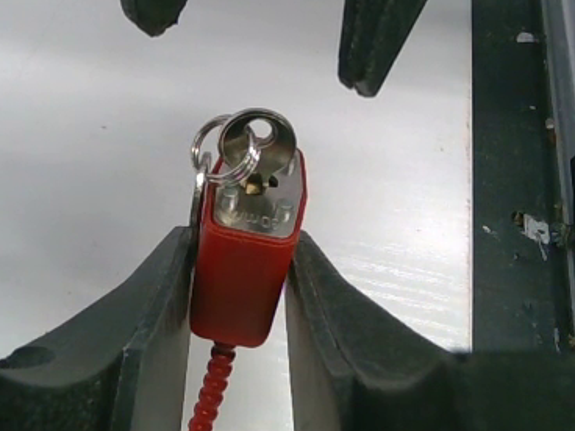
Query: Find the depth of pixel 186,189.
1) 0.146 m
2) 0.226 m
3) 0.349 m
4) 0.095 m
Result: 2)
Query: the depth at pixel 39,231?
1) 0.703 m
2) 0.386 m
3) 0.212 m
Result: 3)
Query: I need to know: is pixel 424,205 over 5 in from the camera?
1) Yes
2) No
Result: 1)
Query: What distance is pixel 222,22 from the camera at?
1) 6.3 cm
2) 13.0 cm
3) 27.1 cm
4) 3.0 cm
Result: 3)
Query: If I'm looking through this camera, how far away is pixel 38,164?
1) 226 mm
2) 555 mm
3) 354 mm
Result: 1)
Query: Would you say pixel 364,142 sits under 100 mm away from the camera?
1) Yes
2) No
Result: 2)
